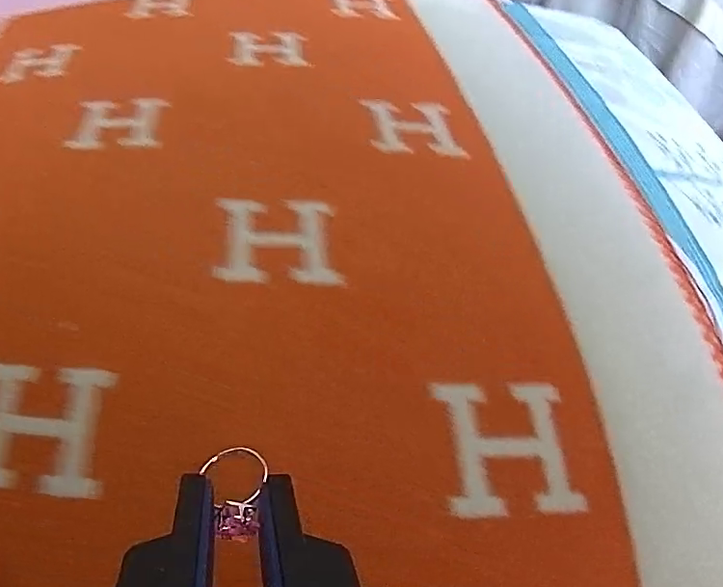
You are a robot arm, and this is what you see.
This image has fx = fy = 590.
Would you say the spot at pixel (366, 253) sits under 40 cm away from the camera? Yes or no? yes
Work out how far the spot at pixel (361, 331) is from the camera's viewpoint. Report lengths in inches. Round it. 8 in, roughly.
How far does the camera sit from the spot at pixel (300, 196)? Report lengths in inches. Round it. The camera is 10 in from the spot at pixel (300, 196).
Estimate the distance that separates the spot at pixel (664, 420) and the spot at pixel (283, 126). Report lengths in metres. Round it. About 0.22 m.
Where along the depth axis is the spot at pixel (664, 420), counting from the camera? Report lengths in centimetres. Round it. Maybe 21 cm.
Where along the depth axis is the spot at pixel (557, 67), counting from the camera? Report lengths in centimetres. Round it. 44 cm.
